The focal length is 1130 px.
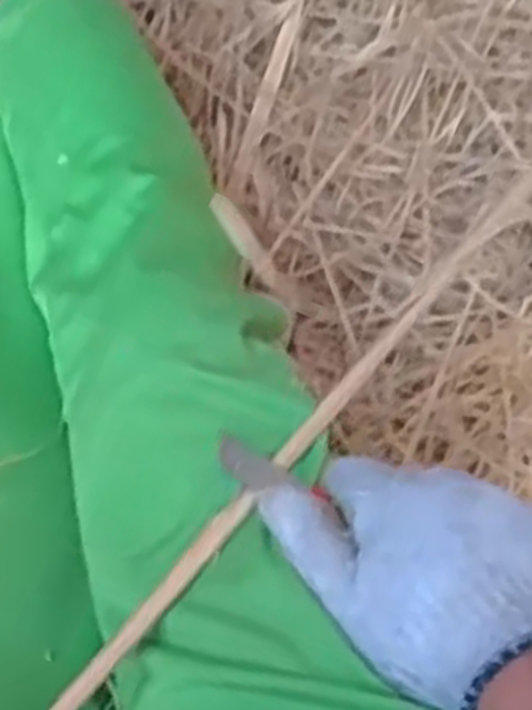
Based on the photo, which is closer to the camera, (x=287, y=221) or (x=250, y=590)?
(x=250, y=590)

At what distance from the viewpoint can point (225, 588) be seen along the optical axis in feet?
1.615

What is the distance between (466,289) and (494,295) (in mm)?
20

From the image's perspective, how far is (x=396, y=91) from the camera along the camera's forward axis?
839 mm

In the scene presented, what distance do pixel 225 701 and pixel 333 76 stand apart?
534 mm

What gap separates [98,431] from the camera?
1.802 feet

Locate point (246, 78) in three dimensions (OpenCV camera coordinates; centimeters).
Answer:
(-1.5, -19.9, 85.7)

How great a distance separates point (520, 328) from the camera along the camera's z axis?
29.77 inches

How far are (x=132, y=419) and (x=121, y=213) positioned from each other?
0.128 meters

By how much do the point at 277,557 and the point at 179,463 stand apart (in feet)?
0.209

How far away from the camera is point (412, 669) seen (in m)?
0.444

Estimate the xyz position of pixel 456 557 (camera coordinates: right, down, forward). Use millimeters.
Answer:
(77, 82, 453)

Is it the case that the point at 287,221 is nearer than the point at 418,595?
No

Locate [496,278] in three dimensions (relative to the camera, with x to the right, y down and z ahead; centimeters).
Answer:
(15.3, -4.9, 76.4)

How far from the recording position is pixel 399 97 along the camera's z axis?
838mm

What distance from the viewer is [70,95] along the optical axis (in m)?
0.677

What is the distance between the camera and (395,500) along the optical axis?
474 mm

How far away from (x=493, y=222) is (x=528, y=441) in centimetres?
20.2

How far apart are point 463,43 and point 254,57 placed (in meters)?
0.150

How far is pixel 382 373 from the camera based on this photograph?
0.743 meters
